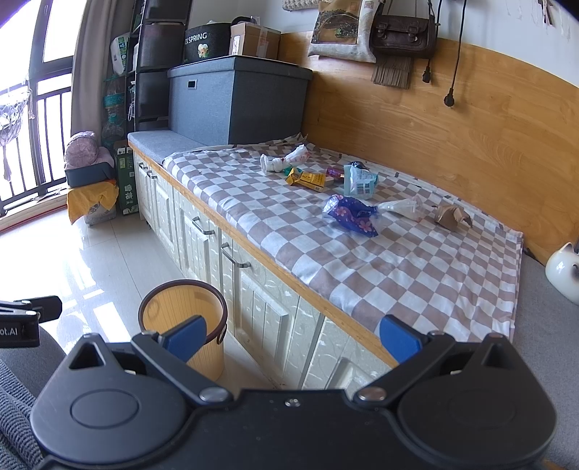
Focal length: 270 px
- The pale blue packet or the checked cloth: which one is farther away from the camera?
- It would be the pale blue packet.
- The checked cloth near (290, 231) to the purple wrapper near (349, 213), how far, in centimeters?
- It's about 11.8 cm.
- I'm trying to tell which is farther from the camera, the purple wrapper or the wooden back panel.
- That's the wooden back panel.
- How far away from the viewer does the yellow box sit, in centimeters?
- Close to 66.3 cm.
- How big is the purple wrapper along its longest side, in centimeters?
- Around 10.0 cm, longest side.
